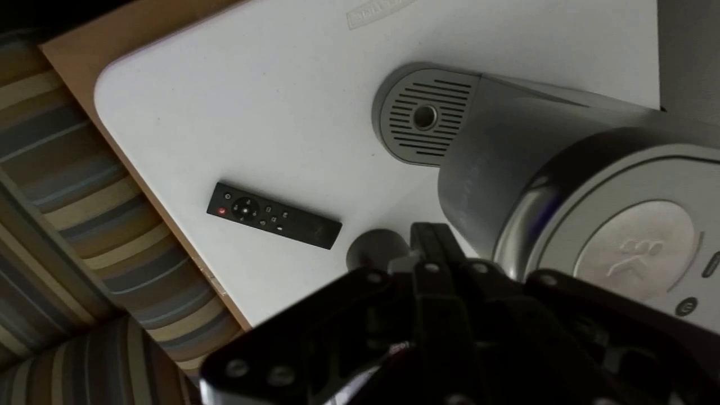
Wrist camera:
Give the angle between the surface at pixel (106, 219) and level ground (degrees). 5°
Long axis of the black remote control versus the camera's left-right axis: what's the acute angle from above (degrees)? 26°
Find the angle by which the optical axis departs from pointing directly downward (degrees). 28°
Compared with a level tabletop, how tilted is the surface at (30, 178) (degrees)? 17°
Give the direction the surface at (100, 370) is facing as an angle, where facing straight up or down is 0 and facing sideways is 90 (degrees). 58°
